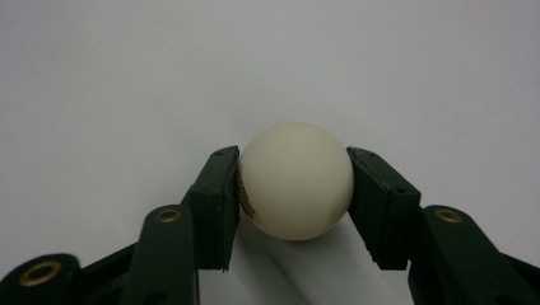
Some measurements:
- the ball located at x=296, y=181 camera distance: 7.2 cm.
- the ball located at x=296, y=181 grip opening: 3.3 cm.
